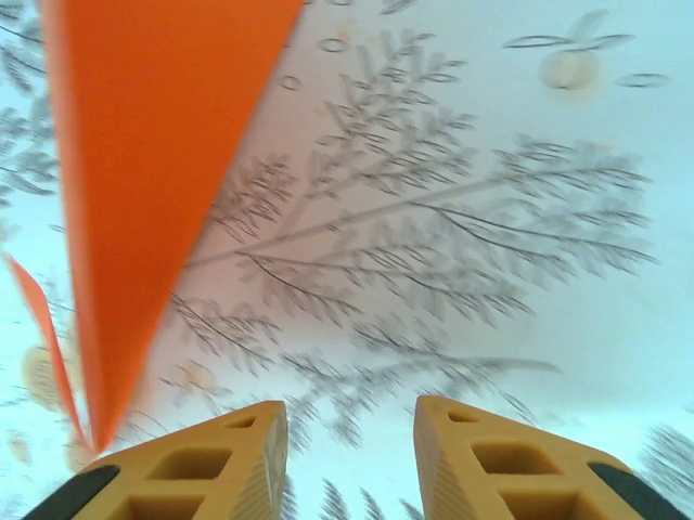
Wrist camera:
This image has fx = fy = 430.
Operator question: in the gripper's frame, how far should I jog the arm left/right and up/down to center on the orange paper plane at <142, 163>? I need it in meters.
left: 0.067 meters, then up: 0.041 meters

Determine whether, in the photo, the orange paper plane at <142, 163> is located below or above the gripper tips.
above

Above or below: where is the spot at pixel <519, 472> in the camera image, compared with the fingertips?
below

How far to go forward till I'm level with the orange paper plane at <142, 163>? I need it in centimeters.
6.7 centimeters

